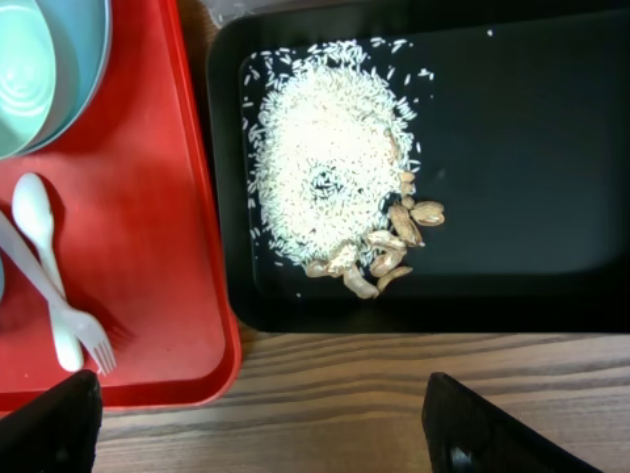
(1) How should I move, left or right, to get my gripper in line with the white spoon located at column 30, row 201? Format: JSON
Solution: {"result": "left"}
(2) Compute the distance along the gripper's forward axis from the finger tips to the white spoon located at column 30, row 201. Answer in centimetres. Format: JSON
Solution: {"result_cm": 22.4}
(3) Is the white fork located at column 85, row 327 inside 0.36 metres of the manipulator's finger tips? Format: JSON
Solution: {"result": true}
